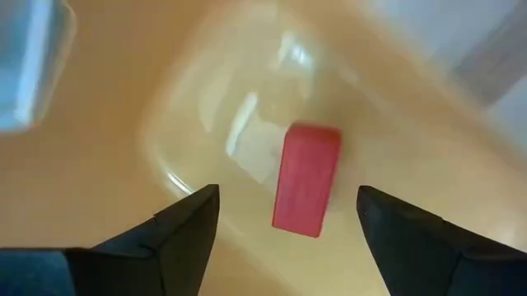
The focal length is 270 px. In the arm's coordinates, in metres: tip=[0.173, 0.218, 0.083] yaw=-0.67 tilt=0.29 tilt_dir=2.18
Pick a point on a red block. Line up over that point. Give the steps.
Red block: at (305, 178)
Spot straight below the gripper: (305, 166)
Gap right in the image: about 0.000 m
Gap up in the image: about -0.008 m
Image right, in the arm's axes = (cos(yaw), sin(yaw)) = (cos(-0.67), sin(-0.67)) = (0.784, -0.621)
Image up, in the arm's axes = (-sin(yaw), cos(yaw)) = (0.621, 0.784)
Move = gap right * image right + gap up * image up = 0.000 * (0.784, -0.621) + (-0.008) * (0.621, 0.784) = (-0.005, -0.006) m
Target = tip + move = (0.173, 0.218) + (-0.005, -0.006) = (0.168, 0.212) m
Length of the move = sqrt((-0.005)^2 + (-0.006)^2) = 0.008 m
Lined up already (within 0.02 m)? 0.008 < 0.02, so yes
